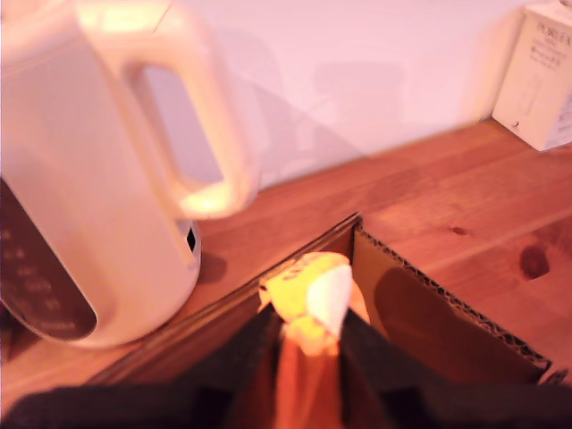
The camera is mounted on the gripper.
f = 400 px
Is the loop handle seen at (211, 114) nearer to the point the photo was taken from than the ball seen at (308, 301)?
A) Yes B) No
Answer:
B
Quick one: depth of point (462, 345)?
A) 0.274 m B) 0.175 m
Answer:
B
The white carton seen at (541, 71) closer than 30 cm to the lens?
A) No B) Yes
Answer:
A
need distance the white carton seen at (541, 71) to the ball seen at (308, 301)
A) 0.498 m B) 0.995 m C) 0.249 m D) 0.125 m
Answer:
A
